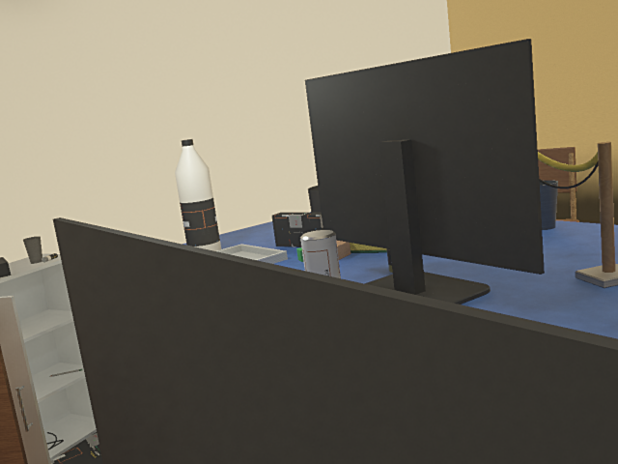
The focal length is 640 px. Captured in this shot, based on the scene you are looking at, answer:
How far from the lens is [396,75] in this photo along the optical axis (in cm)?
109.0

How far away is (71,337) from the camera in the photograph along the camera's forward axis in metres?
2.777

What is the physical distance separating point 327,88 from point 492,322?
0.774 meters

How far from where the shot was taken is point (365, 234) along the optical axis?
1253 mm

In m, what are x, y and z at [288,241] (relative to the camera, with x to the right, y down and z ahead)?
(-0.055, 0.024, 1.685)

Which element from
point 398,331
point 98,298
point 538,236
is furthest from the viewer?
point 98,298

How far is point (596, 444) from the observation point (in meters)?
0.522

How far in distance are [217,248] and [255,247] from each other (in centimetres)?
10.5

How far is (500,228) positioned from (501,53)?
0.257 metres

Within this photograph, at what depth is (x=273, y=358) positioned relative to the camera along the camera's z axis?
3.008 ft

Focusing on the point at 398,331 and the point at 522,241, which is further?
the point at 522,241

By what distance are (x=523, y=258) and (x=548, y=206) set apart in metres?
0.610

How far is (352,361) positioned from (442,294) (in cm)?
39.4

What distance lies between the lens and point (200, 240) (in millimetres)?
1646

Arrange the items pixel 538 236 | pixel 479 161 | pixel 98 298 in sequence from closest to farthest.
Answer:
pixel 538 236 → pixel 479 161 → pixel 98 298

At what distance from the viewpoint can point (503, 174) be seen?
0.950 metres

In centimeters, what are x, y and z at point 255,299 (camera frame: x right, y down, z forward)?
(-7.7, 9.7, 92.2)

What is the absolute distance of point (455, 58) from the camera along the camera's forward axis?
978 mm

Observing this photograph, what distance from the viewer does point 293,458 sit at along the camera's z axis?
3.071ft

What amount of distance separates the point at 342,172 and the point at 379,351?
0.606 m

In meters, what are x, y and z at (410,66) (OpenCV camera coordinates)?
(0.168, -0.273, 1.057)

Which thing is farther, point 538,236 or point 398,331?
point 538,236

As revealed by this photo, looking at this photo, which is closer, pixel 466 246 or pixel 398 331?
pixel 398 331
